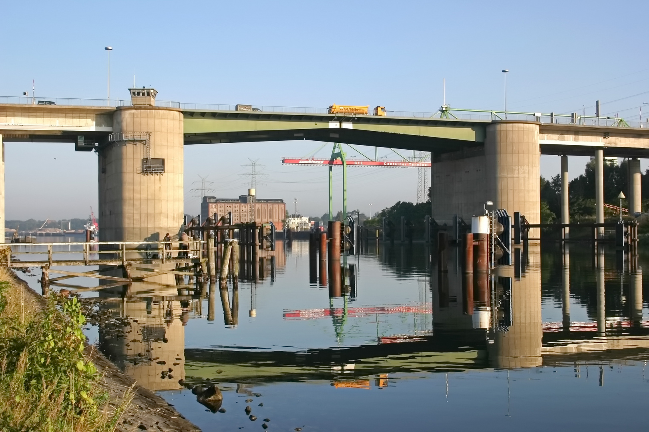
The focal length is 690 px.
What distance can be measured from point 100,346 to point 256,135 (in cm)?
5647

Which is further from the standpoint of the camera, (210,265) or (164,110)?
(164,110)

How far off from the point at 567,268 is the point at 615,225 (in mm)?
21075

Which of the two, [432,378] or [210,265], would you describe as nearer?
[432,378]

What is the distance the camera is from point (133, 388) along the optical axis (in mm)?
12945

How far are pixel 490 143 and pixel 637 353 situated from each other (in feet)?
205

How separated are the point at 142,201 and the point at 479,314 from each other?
45247mm

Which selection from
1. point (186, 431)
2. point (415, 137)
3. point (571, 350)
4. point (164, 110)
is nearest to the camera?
point (186, 431)

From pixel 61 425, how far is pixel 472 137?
73.1m

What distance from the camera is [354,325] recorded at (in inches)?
893

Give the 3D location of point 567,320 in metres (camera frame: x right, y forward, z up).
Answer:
(8.09, 22.95, -3.48)

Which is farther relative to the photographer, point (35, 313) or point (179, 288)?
point (179, 288)

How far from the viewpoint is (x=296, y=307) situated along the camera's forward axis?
1093 inches

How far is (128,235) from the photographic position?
6325 centimetres

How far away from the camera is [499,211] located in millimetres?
56250

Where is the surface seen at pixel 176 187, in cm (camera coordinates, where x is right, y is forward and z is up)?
(-1401, 6512, 271)

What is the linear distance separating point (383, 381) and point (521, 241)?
65804mm

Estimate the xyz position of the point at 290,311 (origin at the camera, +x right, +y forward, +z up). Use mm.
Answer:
(-1330, 26609, -3690)

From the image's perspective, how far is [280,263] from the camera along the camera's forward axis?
2462 inches

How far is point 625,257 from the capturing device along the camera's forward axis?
55.1 meters

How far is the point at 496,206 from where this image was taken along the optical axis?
76.4m

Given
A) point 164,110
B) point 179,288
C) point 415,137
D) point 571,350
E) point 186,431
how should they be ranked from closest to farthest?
point 186,431
point 571,350
point 179,288
point 164,110
point 415,137

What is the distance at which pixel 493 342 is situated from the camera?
18906 millimetres
